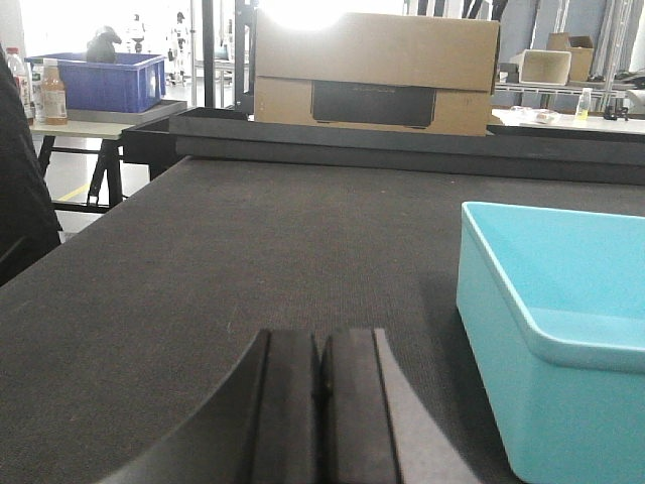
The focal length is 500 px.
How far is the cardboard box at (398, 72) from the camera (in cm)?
98.5
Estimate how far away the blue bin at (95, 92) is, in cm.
140.4
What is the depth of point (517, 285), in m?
0.478
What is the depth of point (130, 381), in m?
0.357
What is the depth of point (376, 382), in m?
0.089
